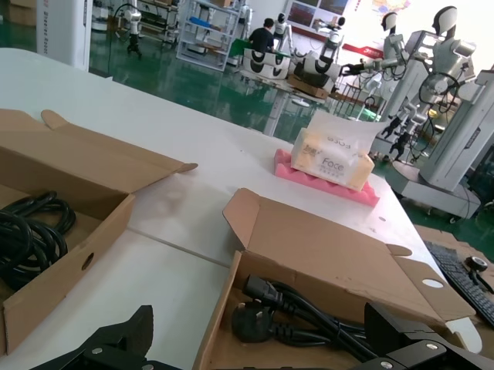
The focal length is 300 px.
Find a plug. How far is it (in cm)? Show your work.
Pixel: (259, 289)
Opposite edges: (245, 283), (281, 301)
Apparent span = sqrt((281 - 245)^2 + (301 - 283)^2) = 40 px
Real span ≈ 4.1 cm
Distance = focal length * real span / apparent span = 300 * 4.1 / 40 = 30.8 cm
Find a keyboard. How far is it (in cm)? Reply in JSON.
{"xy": [444, 256], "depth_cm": 133.4}
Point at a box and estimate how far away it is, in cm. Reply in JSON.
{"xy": [93, 169], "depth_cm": 39.5}
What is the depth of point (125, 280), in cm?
31.0
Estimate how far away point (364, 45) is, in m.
5.910
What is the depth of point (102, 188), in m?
0.360
